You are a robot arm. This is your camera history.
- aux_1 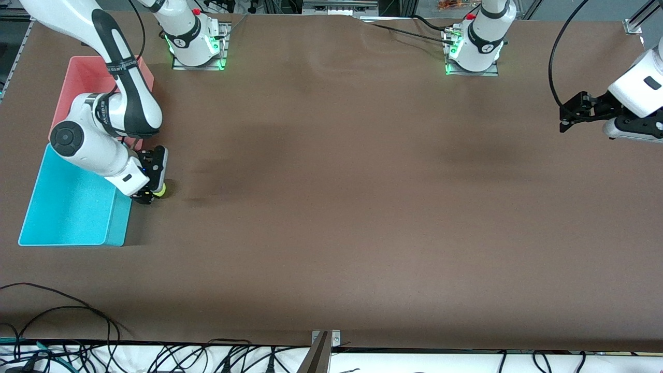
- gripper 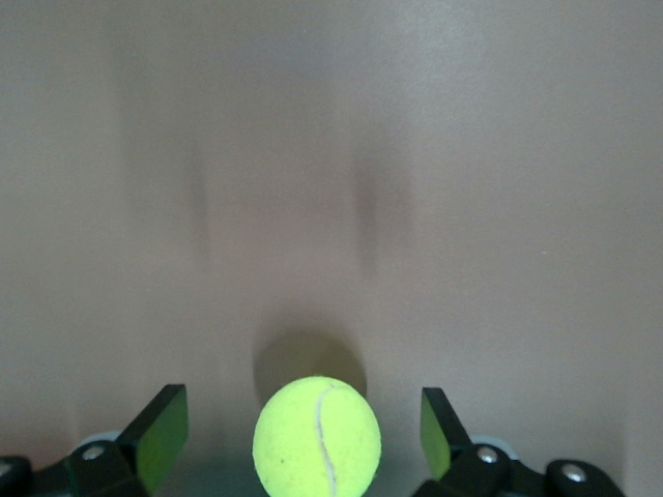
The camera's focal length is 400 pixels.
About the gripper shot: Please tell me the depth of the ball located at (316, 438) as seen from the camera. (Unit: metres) Approximately 0.178 m
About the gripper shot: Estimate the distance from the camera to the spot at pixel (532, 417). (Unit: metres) Approximately 0.230 m
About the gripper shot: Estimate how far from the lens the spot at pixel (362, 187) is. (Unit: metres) Approximately 0.221 m
